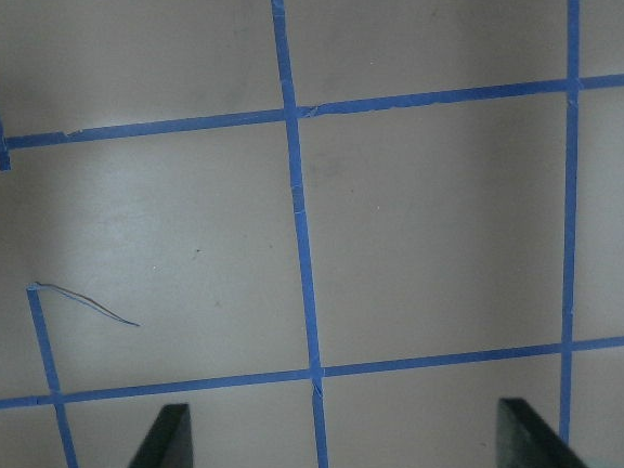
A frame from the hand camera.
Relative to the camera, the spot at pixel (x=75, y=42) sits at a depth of 40.3 centimetres.
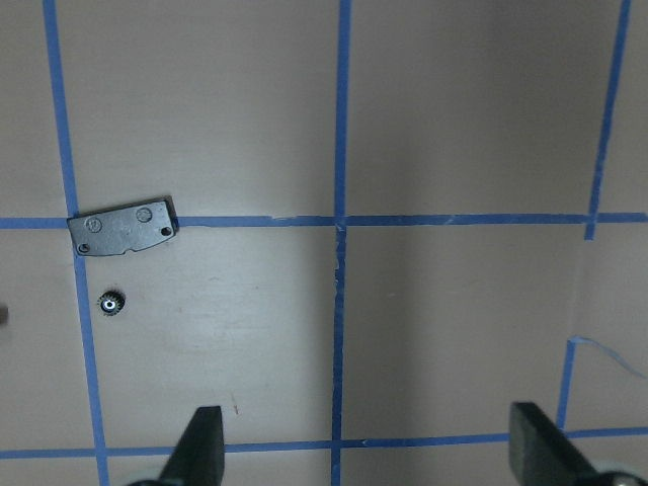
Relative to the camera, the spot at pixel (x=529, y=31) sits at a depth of 40.8 centimetres.
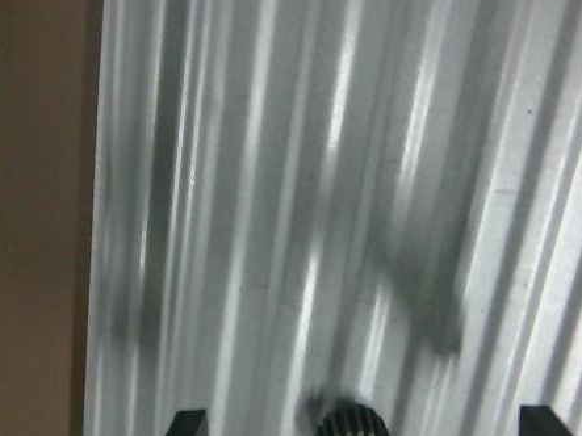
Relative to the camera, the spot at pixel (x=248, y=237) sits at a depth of 16.2 centimetres.
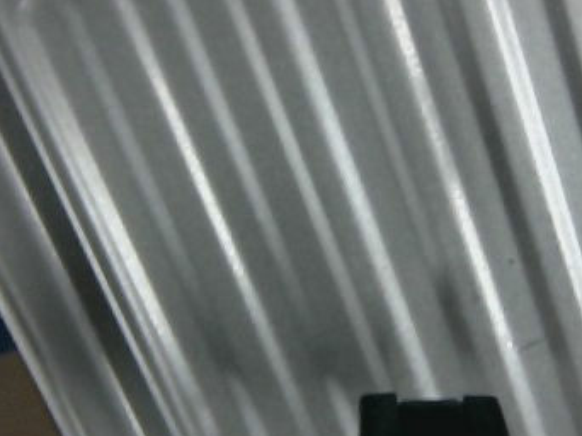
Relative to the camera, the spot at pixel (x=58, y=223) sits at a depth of 17.3 centimetres.
